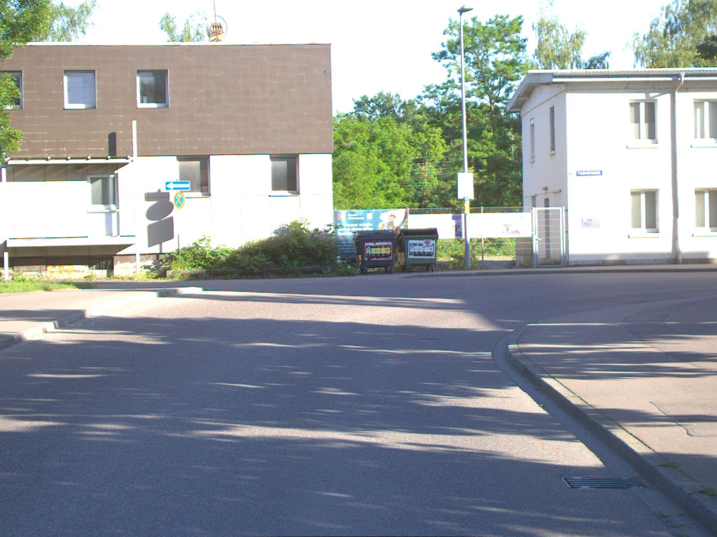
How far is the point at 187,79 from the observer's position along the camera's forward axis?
49994mm

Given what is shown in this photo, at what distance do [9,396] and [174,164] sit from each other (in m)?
35.8

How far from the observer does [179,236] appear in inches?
1974

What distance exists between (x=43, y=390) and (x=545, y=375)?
16.5 ft

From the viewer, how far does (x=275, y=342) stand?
20553 mm

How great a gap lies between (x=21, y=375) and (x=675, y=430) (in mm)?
8285

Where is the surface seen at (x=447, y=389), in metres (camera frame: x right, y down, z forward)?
(0.86, 1.16, 14.83)

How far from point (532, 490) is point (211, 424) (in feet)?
11.6

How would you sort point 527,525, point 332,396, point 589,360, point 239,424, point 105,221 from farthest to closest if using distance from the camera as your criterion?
1. point 105,221
2. point 589,360
3. point 332,396
4. point 239,424
5. point 527,525

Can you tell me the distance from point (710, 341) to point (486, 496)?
32.2 feet

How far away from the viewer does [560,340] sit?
63.7 feet

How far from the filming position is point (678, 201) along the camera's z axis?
5213 centimetres

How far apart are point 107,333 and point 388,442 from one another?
12.3 m

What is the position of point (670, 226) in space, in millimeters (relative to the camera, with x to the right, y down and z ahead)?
(10640, -1441, 52415)

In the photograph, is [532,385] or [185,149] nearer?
[532,385]

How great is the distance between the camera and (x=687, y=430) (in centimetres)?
1091

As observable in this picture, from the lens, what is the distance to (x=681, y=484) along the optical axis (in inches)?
354

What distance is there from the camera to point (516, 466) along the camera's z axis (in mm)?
10013

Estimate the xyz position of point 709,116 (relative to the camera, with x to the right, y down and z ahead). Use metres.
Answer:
(11.94, -5.15, 52.24)

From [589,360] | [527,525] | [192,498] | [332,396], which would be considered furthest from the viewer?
[589,360]

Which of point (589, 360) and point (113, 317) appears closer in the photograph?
point (589, 360)

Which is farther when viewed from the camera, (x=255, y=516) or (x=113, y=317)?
(x=113, y=317)

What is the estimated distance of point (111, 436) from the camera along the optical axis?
11.5m
